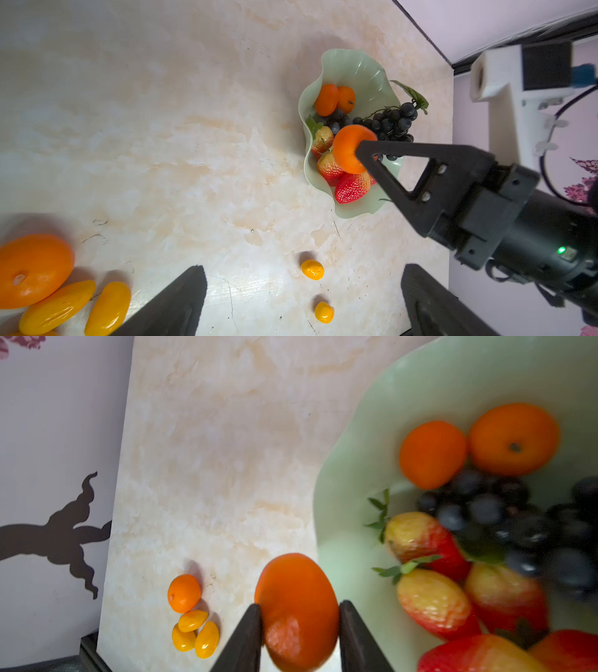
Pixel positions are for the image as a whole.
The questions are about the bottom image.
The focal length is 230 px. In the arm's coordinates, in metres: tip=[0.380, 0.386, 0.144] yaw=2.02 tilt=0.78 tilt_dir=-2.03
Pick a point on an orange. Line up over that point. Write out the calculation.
Orange: at (293, 583)
Going straight down, the gripper lands at: (298, 614)
Offset right in the picture ≈ 0.002 m
Offset up in the picture ≈ 0.013 m
Picture right, in the arm's axes = (cos(yaw), sin(yaw)) = (cos(2.02), sin(2.02)) = (-0.434, 0.901)
Picture up, in the arm's axes = (-sin(yaw), cos(yaw)) = (-0.901, -0.434)
Move = offset right * picture right + offset up * picture up = 0.002 * (-0.434, 0.901) + 0.013 * (-0.901, -0.434) = (-0.013, -0.004) m
New position = tip + move = (0.380, 0.386) + (-0.013, -0.004) = (0.367, 0.382) m
Distance to move = sqrt((-0.013)^2 + (-0.004)^2) = 0.014 m
Lined up before the move (within 0.02 m)? 0.014 < 0.02, so yes
